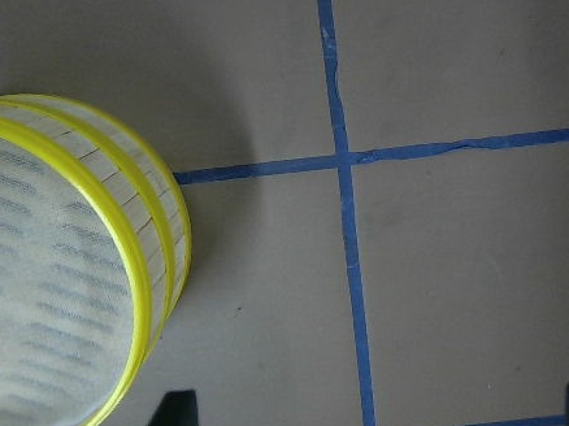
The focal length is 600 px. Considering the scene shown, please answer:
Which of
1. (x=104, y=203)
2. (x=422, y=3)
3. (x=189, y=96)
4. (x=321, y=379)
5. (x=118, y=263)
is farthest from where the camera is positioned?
(x=321, y=379)

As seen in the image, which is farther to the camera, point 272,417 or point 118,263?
point 272,417

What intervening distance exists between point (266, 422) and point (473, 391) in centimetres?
17.1

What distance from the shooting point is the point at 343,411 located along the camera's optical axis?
1.642ft

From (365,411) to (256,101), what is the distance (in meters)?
0.27

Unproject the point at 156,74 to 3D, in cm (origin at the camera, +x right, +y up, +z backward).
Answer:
(-9.2, 10.0, -44.1)

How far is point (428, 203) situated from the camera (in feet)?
1.49

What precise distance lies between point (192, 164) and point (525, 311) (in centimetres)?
28.3

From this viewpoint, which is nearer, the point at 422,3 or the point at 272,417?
the point at 422,3

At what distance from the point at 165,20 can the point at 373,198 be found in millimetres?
198

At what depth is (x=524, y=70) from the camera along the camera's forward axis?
423 mm

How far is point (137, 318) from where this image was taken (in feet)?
1.16

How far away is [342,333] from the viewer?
0.48 m

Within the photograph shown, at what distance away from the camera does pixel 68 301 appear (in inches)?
15.47

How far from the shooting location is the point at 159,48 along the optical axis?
0.44m

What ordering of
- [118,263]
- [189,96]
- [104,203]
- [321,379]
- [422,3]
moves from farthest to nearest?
[321,379], [189,96], [422,3], [118,263], [104,203]

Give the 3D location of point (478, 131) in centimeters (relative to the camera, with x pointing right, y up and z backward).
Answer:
(14.4, 6.0, -43.6)

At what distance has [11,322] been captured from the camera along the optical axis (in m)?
0.40

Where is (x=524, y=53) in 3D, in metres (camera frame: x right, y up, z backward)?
(0.173, 0.115, -0.420)

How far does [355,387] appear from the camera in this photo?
1.622ft

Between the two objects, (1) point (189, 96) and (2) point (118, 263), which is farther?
(1) point (189, 96)

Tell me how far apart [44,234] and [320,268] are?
197 millimetres

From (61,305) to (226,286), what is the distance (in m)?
0.13
